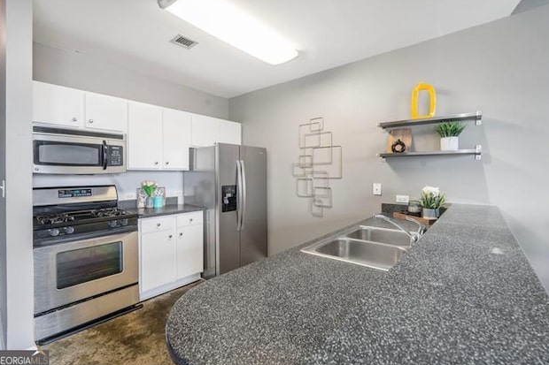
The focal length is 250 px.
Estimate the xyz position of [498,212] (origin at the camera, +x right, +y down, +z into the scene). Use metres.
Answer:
(1.59, 0.21, 1.75)

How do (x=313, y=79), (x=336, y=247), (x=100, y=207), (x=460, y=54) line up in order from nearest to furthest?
1. (x=336, y=247)
2. (x=460, y=54)
3. (x=100, y=207)
4. (x=313, y=79)

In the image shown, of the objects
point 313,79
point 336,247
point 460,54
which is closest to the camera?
point 336,247

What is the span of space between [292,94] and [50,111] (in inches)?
96.9

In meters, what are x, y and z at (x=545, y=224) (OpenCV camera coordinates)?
(2.02, 0.31, 1.83)

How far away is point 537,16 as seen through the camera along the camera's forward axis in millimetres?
1822

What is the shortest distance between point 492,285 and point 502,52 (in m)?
2.27

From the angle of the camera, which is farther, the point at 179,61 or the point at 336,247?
the point at 179,61

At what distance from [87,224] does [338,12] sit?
2615 millimetres

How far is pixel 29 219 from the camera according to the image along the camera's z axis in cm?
175

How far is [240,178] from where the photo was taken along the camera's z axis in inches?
123

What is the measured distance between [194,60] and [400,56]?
2.10 metres

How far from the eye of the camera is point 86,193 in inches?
97.7

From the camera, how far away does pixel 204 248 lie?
3.08 m

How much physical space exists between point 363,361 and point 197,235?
2.85 m

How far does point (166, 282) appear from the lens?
2.69 meters

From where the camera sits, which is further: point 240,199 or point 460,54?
point 240,199

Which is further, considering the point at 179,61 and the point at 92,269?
the point at 179,61

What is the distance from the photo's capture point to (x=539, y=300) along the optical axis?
510 mm

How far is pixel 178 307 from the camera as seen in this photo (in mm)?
851

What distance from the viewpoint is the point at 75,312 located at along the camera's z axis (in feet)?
6.71

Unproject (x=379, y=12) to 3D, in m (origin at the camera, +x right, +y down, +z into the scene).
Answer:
(0.80, -1.29, 1.88)

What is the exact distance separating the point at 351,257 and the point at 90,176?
2676 millimetres
